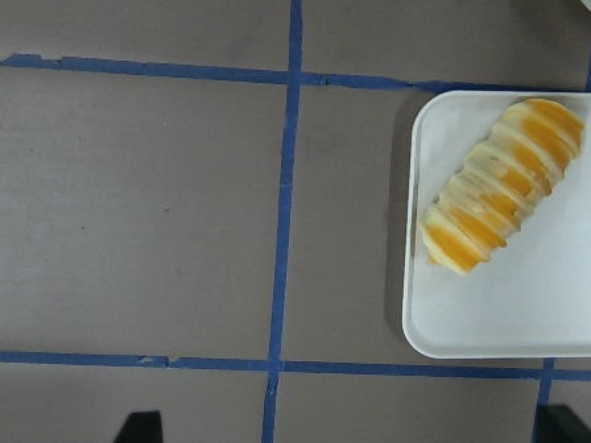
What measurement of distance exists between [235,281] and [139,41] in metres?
0.202

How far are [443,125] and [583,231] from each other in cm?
15.0

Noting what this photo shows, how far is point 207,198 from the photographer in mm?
487

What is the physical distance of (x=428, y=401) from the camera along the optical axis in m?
0.534

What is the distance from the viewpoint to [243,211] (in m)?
0.490

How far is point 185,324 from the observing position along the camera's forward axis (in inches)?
20.01

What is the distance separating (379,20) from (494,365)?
305mm

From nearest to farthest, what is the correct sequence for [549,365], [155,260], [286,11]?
[286,11], [155,260], [549,365]

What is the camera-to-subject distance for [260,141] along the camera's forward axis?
479mm

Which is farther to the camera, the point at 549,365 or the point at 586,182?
the point at 549,365

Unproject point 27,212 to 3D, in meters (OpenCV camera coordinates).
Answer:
(-0.210, -0.007, 0.482)

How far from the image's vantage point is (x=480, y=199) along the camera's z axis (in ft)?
1.494

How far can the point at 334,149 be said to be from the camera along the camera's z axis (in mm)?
483

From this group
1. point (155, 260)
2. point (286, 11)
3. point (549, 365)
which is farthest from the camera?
point (549, 365)

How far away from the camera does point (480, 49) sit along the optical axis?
0.472 m

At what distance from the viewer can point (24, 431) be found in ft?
1.711

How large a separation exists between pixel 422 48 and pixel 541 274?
0.213 meters

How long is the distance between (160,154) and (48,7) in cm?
13.5

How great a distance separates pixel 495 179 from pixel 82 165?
314 millimetres

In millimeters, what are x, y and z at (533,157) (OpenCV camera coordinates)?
(174, -47, 447)

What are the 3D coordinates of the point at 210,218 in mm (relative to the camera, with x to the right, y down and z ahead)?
(-68, -3, 490)

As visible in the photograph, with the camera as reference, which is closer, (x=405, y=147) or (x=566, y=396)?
(x=405, y=147)

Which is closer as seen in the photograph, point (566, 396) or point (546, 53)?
point (546, 53)
